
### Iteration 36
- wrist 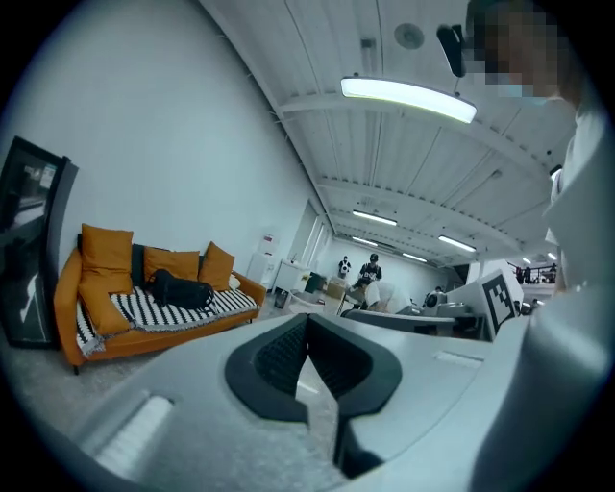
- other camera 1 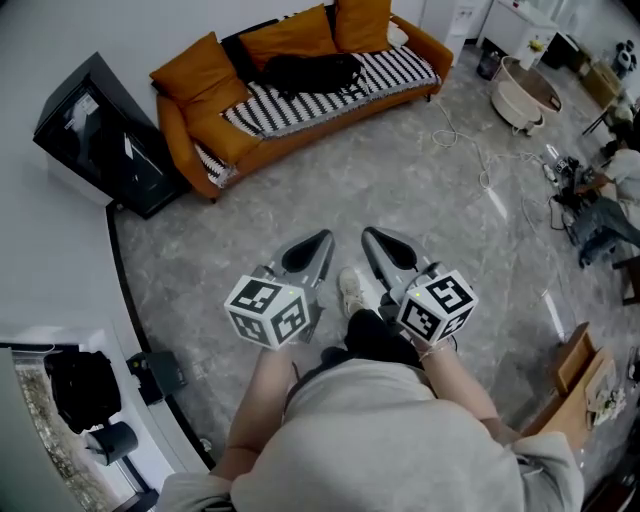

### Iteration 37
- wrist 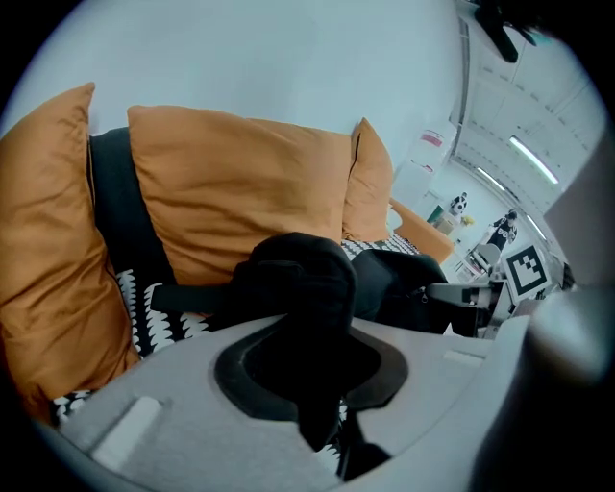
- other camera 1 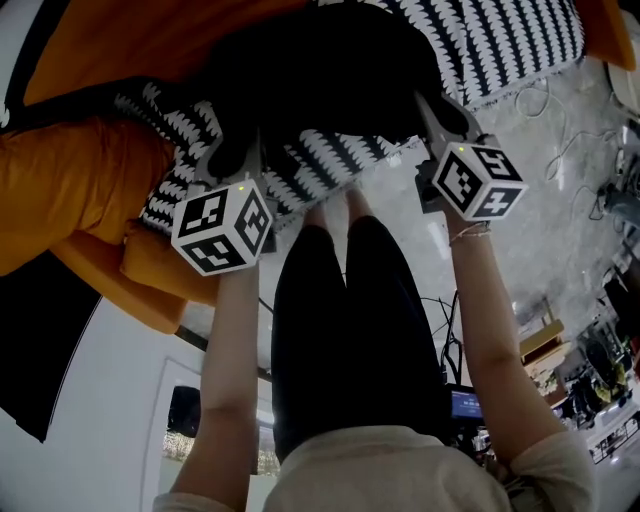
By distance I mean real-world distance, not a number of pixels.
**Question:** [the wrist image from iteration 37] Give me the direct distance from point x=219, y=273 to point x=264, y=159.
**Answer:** about 0.20 meters

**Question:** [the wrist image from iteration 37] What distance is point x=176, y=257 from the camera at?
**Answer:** about 0.18 meters

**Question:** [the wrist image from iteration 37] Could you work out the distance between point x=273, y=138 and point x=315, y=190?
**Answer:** about 0.14 meters

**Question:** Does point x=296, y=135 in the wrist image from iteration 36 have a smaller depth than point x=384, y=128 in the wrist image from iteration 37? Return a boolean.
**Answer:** false

